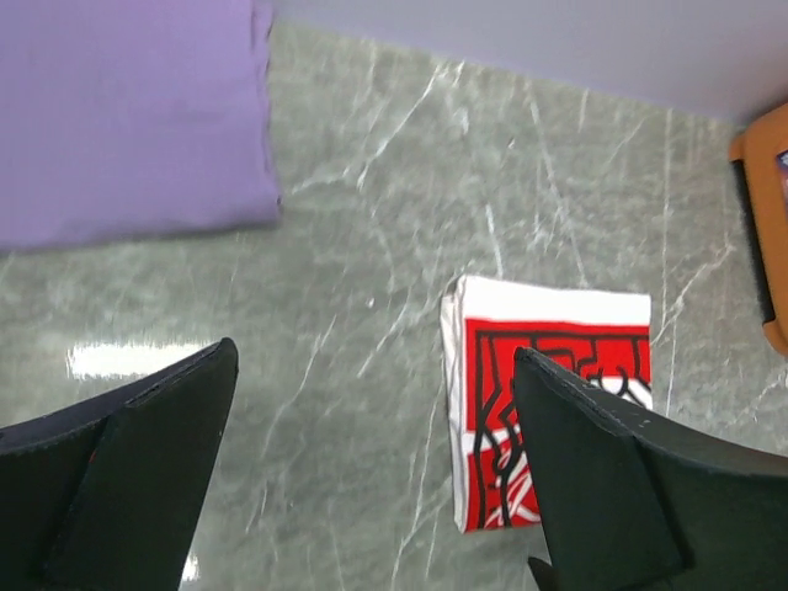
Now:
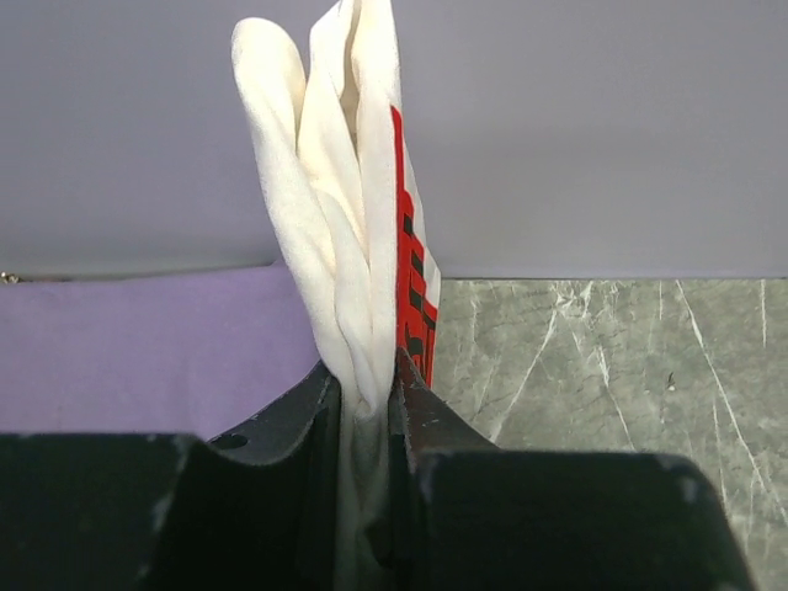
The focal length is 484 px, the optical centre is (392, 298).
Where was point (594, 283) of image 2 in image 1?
[464, 64]
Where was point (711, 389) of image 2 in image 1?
[538, 152]
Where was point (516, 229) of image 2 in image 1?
out of view
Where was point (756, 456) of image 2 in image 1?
[561, 199]
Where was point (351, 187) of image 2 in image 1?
out of view
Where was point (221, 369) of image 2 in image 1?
[170, 51]
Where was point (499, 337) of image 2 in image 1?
[389, 86]
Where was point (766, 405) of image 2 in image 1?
[573, 170]
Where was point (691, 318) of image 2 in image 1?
[531, 104]
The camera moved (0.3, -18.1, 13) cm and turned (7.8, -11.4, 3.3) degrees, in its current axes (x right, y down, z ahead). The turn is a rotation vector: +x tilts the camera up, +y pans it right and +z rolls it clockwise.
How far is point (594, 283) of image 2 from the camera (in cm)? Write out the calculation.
Match in image 1: (464, 64)
Lens distortion: small
With the camera's turn undone = (464, 64) rotated by (-7.8, 11.4, -3.3) degrees = (548, 126)
Disparity in y = 126 - 283 = -157 px
Pixels from centre = 126 - 298 = -172 px
Depth = (focal length × move down - pixels from centre × move ahead) / disparity = (484 × (-18.1) - (-172) × 13) / (-157) = (-8760.4 - (-2236)) / (-157) = -6524.4 / (-157) = 41.6 cm
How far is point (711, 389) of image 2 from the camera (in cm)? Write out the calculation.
Match in image 1: (538, 152)
Lens distortion: small
With the camera's turn undone = (538, 152) rotated by (-7.8, 11.4, -3.3) degrees = (637, 201)
Disparity in y = 201 - 389 = -188 px
Pixels from centre = 201 - 298 = -97 px
Depth = (focal length × move down - pixels from centre × move ahead) / disparity = (484 × (-18.1) - (-97) × 13) / (-188) = (-8760.4 - (-1261)) / (-188) = -7499.4 / (-188) = 39.9 cm
